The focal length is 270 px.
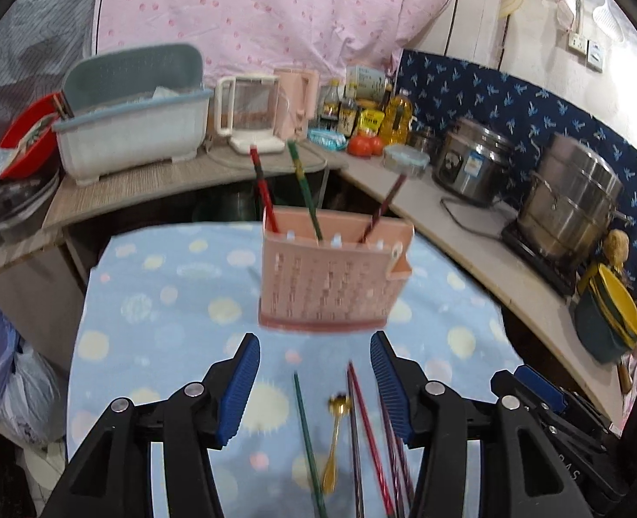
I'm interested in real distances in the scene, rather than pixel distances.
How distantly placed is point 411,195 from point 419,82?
753mm

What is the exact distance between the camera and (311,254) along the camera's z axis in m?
0.270

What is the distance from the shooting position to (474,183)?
72.6 centimetres

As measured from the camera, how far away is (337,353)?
330 mm

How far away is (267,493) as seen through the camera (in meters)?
0.181

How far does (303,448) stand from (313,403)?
57mm

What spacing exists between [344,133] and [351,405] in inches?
39.39

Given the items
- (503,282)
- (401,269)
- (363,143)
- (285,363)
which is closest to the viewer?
(285,363)

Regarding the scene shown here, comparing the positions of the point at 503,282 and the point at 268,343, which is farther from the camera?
the point at 503,282

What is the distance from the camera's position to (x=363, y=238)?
0.329m

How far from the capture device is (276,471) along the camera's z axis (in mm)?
202

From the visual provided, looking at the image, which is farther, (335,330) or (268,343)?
(335,330)

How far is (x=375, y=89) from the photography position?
1067 mm

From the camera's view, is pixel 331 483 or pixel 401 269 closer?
pixel 331 483

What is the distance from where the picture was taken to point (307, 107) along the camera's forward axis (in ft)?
2.370

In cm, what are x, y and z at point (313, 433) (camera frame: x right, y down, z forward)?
(-0.4, 18.6, 24.3)

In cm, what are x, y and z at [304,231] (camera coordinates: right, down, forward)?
(-1.7, -3.3, 32.1)

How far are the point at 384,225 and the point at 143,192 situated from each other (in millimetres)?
462

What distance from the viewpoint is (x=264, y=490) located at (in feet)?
0.601

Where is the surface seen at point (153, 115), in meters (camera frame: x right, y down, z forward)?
(-0.355, -0.315, 0.436)

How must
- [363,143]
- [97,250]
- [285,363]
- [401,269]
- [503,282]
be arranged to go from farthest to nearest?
[363,143]
[97,250]
[503,282]
[401,269]
[285,363]

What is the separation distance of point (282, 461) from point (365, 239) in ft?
0.902

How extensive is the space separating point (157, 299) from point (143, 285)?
0.137 feet
